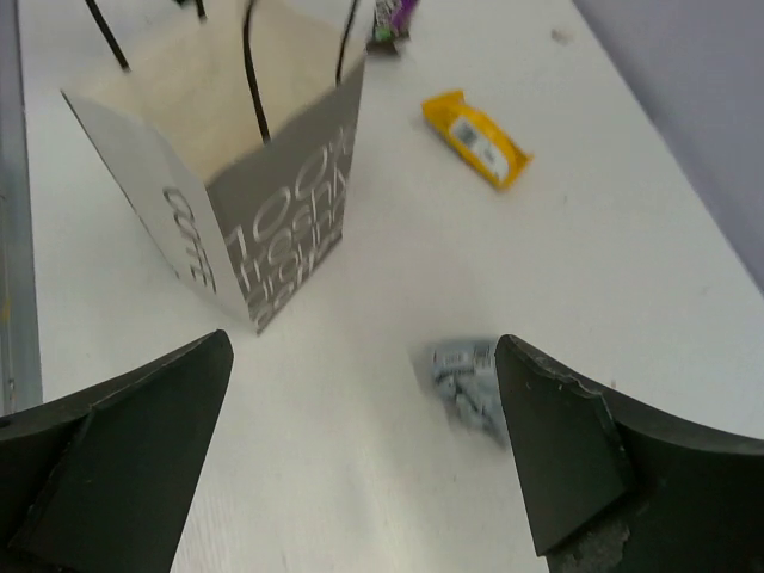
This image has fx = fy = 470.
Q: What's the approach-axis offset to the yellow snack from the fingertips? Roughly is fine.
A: 36 centimeters
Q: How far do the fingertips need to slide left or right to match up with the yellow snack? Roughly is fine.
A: 12 centimeters to the right
